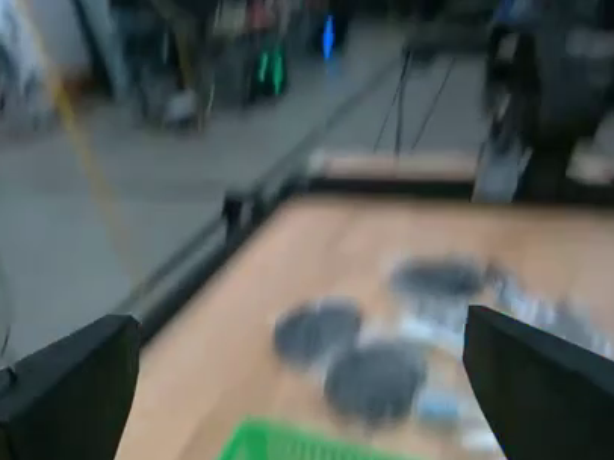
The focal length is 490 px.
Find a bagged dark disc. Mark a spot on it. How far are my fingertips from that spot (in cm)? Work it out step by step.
Where the fingertips would meet: pixel (300, 323), depth ≈ 11.0 cm
Bagged dark disc: pixel (316, 330), depth ≈ 48.4 cm
Forward = object depth - fingertip depth = 48.4 - 11.0 = 37.4 cm
Right of the fingertips ≈ 5.1 cm
Down from the fingertips ≈ 7.2 cm
Distance = √(forward² + right² + down²) = √(37.4² + 5.1² + 7.2²) = 38.4 cm
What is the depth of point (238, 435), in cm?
33.1
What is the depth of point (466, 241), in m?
0.60
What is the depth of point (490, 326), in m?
0.10
